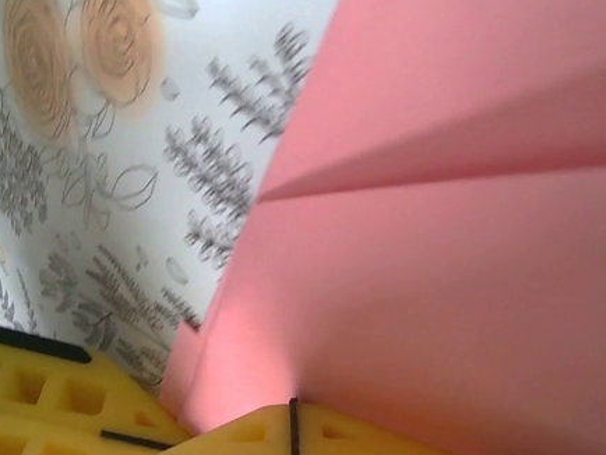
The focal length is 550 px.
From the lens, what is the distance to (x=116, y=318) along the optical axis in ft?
0.457

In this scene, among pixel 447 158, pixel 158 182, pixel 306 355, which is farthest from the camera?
pixel 158 182

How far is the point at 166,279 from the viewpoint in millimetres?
116

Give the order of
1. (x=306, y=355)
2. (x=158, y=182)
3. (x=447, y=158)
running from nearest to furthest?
(x=447, y=158) → (x=306, y=355) → (x=158, y=182)

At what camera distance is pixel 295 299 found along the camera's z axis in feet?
0.280

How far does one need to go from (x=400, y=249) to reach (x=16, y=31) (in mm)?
124

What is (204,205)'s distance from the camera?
9.9 centimetres

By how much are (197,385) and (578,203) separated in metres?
0.087

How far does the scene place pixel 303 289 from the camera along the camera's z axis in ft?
0.273

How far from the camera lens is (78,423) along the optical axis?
11.6 centimetres

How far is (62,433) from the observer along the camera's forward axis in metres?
0.111

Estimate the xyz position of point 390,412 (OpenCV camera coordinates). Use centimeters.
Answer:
(1.2, 2.6, 7.8)

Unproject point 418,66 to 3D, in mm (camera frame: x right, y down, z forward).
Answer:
(13, -19, 63)

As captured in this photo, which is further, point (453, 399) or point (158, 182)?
point (158, 182)

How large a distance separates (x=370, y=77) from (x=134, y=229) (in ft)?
0.237

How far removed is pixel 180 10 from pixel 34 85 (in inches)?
2.73

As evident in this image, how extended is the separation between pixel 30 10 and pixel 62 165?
0.125 feet

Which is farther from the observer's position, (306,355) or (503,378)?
(306,355)

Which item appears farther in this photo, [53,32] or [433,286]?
[53,32]

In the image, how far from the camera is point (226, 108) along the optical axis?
3.48 inches

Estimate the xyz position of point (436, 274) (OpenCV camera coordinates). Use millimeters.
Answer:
(16, 6, 66)

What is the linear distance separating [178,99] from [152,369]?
68 mm

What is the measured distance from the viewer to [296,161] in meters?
0.080
